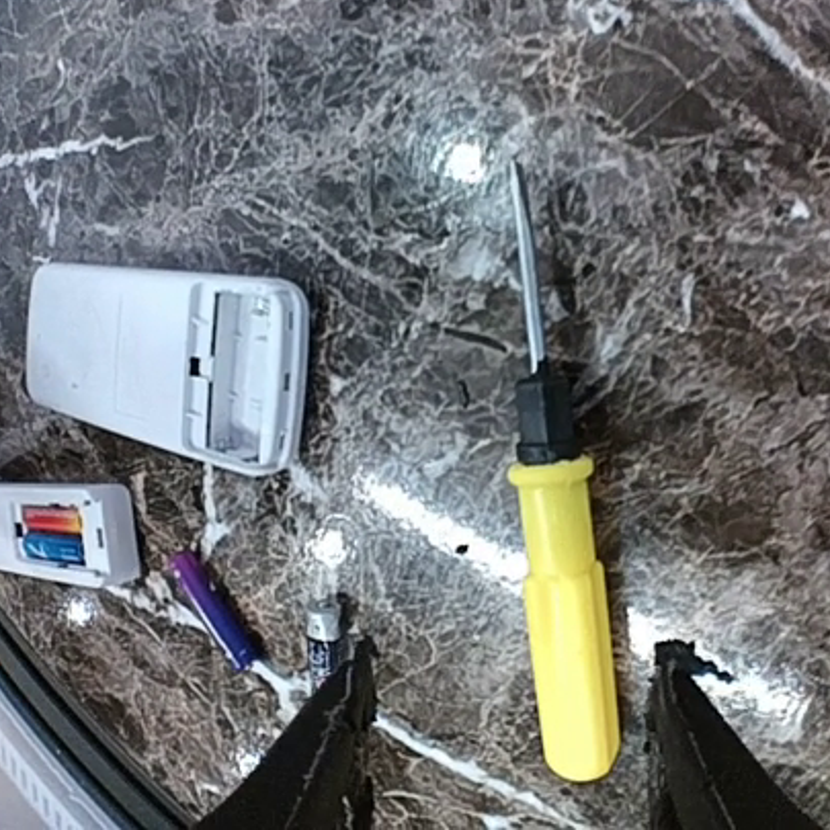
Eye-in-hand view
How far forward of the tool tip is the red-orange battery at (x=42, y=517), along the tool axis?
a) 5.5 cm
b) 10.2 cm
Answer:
b
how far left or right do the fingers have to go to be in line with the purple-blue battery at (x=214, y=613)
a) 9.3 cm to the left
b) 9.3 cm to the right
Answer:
a
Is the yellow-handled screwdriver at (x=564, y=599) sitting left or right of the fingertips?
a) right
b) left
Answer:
a
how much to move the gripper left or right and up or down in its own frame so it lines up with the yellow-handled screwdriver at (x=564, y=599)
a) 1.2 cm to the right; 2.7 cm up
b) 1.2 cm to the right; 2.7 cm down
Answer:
b
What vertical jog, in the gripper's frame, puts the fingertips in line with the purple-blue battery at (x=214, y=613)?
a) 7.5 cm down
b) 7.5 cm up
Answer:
a
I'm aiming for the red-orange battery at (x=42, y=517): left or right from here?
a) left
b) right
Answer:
a
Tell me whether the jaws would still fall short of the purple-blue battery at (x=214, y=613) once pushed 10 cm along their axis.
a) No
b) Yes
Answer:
a
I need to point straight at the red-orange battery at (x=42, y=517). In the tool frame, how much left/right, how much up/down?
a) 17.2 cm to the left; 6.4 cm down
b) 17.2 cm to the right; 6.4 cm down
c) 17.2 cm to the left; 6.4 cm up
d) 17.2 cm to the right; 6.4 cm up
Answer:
a
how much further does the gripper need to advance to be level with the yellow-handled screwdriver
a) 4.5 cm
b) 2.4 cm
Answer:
a
